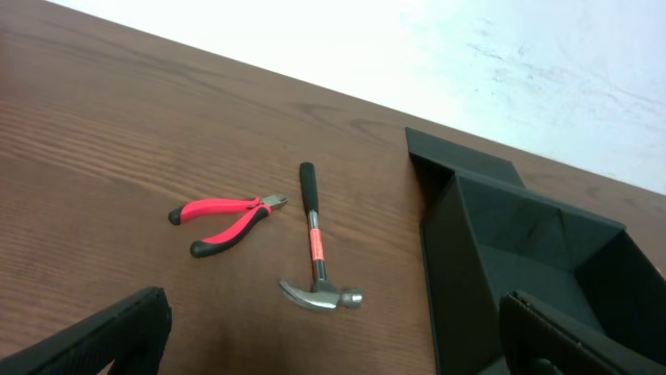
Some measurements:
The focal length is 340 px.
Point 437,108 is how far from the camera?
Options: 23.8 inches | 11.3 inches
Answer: 23.8 inches
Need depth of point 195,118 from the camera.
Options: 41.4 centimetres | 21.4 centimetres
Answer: 41.4 centimetres
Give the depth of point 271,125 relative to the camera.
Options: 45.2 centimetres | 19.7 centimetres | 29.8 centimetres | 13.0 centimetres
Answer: 45.2 centimetres
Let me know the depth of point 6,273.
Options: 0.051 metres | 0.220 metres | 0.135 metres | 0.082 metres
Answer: 0.220 metres
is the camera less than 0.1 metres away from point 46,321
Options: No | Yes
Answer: No
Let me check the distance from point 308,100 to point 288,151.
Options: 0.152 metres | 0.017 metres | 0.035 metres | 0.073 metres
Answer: 0.152 metres
